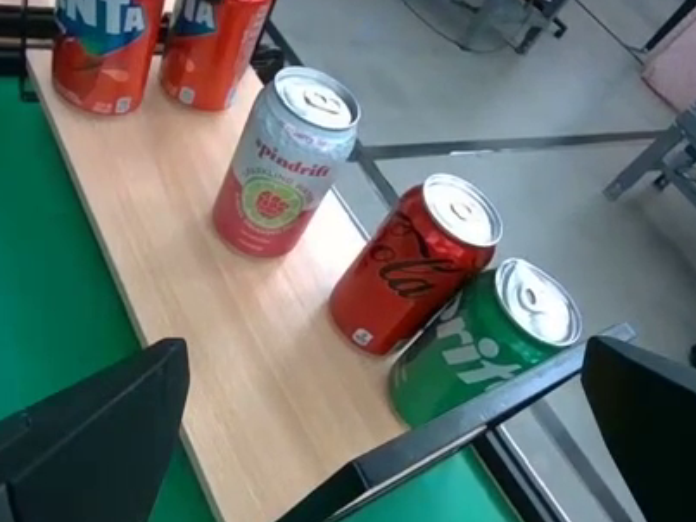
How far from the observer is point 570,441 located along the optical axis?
65.11 inches

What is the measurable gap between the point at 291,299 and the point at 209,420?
0.106 m

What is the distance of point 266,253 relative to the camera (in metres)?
0.388

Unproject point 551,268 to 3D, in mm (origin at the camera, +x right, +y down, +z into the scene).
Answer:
(783, 30, 2154)

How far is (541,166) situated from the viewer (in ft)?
8.608

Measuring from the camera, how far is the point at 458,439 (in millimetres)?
211

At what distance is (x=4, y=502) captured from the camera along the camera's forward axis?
0.181ft

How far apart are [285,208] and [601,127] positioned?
3.327 meters

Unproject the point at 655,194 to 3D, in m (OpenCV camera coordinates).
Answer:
(1.632, -0.352, 2.970)

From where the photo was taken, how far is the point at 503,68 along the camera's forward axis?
10.325 ft

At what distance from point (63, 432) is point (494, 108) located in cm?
293.5

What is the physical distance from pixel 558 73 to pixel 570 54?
43.2 centimetres

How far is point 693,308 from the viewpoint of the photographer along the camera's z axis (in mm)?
2423

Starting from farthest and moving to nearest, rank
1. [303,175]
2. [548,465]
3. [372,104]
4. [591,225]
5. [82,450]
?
1. [591,225]
2. [372,104]
3. [548,465]
4. [303,175]
5. [82,450]

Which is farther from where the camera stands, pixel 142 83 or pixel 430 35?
pixel 430 35

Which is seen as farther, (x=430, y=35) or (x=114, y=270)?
(x=430, y=35)

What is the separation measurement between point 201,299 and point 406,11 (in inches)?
120.17

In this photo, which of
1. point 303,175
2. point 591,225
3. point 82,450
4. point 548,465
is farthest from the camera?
point 591,225

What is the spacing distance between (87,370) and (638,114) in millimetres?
3989

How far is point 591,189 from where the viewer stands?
270.1 cm

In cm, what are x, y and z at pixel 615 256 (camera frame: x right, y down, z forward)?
(115.5, -1.8, 241.5)

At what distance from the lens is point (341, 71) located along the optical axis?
7.814 ft

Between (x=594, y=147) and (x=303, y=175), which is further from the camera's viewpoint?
(x=594, y=147)
